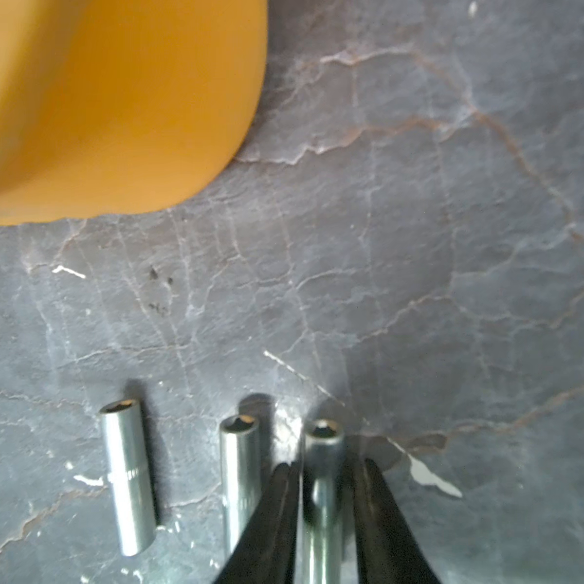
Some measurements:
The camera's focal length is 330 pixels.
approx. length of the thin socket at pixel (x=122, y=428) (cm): 4.8
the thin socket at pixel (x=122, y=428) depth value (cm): 10.7
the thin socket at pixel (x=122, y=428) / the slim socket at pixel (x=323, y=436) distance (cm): 6.9
